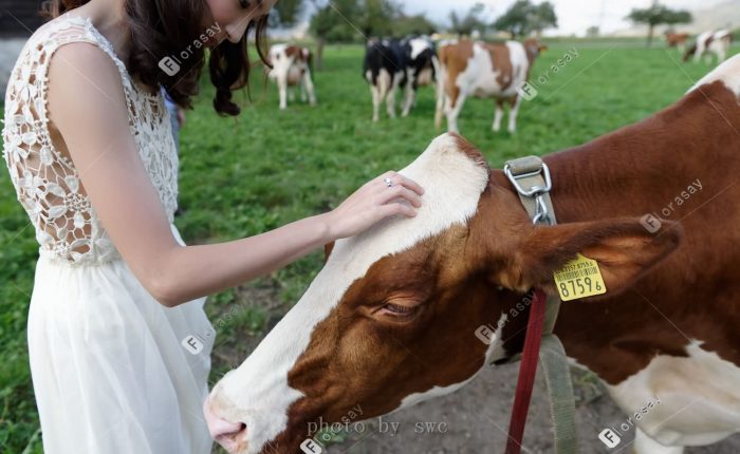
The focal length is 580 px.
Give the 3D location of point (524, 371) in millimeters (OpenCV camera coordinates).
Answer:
(427, 397, 1600)

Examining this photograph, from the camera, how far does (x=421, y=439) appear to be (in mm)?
2850

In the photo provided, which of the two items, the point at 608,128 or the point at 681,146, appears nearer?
the point at 681,146

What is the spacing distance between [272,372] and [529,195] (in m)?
0.85

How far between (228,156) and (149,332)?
6.00m

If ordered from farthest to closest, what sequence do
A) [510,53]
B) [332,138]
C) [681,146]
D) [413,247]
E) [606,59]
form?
[606,59] → [510,53] → [332,138] → [681,146] → [413,247]

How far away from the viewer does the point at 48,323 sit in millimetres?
1657

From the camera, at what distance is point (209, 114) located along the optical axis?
11297 millimetres

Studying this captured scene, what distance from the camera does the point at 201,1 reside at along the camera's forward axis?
4.63ft

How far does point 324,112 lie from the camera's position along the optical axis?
11.9 metres

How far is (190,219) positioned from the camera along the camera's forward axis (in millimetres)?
5066

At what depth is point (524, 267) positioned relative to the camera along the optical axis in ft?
4.75

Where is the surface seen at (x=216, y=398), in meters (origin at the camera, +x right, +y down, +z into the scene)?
(-0.41, 0.46, 1.55)

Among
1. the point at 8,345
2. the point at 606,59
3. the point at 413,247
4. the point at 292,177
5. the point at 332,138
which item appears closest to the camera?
the point at 413,247

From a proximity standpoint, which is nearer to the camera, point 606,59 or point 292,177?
point 292,177

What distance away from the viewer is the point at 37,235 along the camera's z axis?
1684 millimetres

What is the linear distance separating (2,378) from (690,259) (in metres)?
3.30

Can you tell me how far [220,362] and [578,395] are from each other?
78.4 inches

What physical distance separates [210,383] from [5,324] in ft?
4.87

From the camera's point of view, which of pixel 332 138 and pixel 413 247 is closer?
pixel 413 247

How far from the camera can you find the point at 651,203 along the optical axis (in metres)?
1.75

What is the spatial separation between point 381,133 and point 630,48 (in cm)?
3426

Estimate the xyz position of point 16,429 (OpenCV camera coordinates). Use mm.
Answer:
(-1700, 973, 2793)
